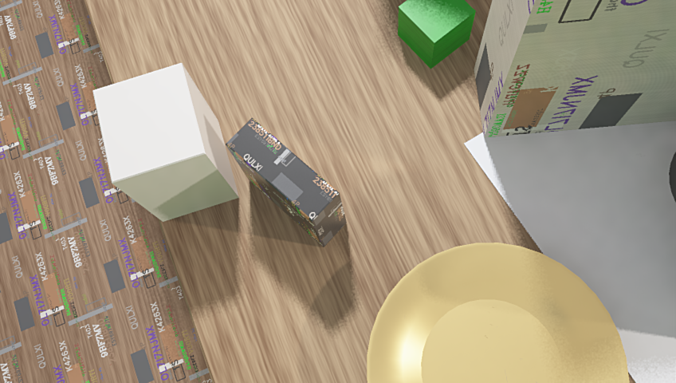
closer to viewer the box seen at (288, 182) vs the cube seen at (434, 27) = the box
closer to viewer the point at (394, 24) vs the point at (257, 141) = the point at (257, 141)
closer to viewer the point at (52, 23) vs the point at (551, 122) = the point at (551, 122)
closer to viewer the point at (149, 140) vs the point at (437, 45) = the point at (149, 140)
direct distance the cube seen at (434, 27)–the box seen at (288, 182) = 17.0 centimetres
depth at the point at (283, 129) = 51.2 centimetres
